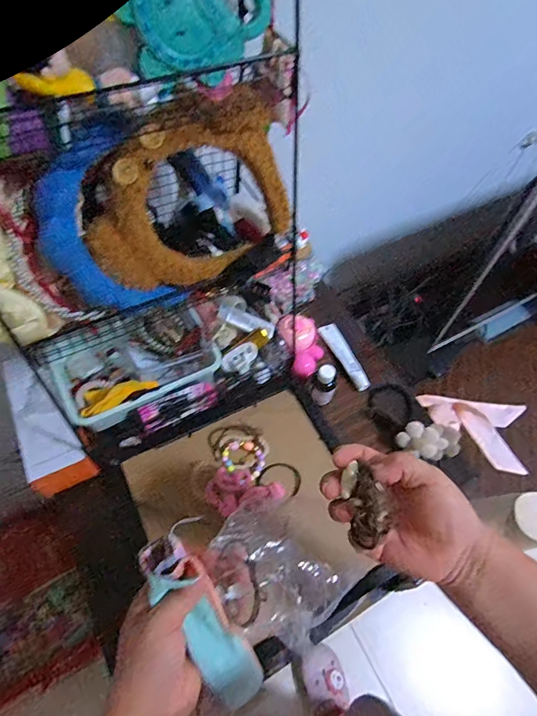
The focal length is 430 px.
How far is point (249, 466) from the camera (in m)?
0.523
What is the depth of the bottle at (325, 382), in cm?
56.2
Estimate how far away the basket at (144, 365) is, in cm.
55.3
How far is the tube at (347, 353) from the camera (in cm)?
63.7
